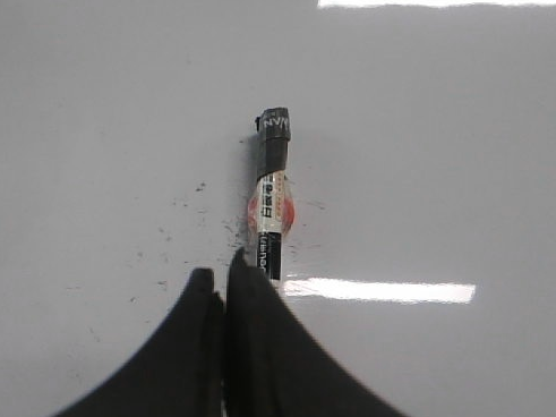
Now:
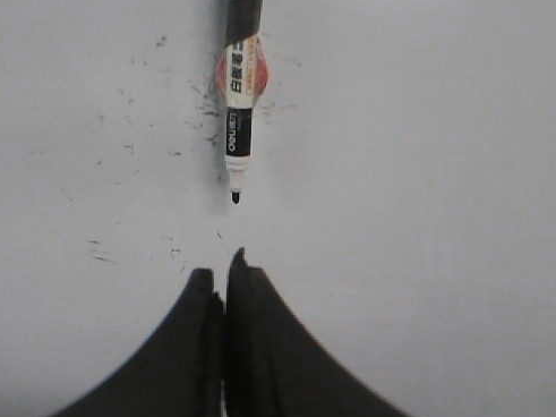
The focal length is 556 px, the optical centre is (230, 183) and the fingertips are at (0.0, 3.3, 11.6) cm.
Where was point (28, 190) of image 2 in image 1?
[58, 327]
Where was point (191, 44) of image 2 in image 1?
[227, 190]
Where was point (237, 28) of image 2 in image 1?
[267, 163]
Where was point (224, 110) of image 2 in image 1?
[255, 241]
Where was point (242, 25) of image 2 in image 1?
[272, 160]
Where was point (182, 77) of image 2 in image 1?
[217, 218]
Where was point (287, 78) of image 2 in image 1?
[312, 220]
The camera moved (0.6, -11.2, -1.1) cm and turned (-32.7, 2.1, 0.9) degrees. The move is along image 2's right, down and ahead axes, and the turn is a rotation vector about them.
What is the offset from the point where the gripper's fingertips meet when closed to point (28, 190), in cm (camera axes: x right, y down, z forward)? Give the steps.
In image 1: (58, 327)
Lens distortion: small
Without the rotation = (58, 327) rotated by (32.7, -2.1, -0.9) degrees = (31, 3)
Disparity in y = 3 - 190 = -187 px
Pixels from centre = 3 - 183 = -180 px
Depth = (focal length · move down - pixels from centre · move ahead) / disparity = (556 · (-11.2) - (-180) · (-1.1)) / (-187) = (-6227.2 - 198) / (-187) = -6425.2 / (-187) = 34.4 cm
Right of the camera = (x - centre x) · depth / focal length = (28 - 230) · 34.4 / 556 = -12.5 cm
Down from the camera = (y - centre y) · depth / focal length = (190 - 183) · 34.4 / 556 = 0.4 cm
Offset = (right, down, depth) - fingertips = (-12.5, 0.4, 34.4) - (0.0, 3.3, 11.6) = (-12.5, -2.9, 22.8) cm
Between the fingers? no
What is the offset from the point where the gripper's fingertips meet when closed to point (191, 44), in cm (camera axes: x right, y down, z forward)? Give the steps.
In image 1: (227, 190)
Lens distortion: small
Without the rotation = (227, 190) rotated by (32.7, -2.1, -0.9) degrees = (201, -164)
Disparity in y = -164 - 44 = -208 px
Pixels from centre = -164 - 183 = -347 px
Depth = (focal length · move down - pixels from centre · move ahead) / disparity = (556 · (-11.2) - (-347) · (-1.1)) / (-208) = (-6227.2 - 381.7) / (-208) = -6608.9 / (-208) = 31.8 cm
Right of the camera = (x - centre x) · depth / focal length = (191 - 230) · 31.8 / 556 = -2.2 cm
Down from the camera = (y - centre y) · depth / focal length = (44 - 183) · 31.8 / 556 = -7.9 cm
Offset = (right, down, depth) - fingertips = (-2.2, -7.9, 31.8) - (0.0, 3.3, 11.6) = (-2.2, -11.2, 20.2) cm
Between the fingers? no
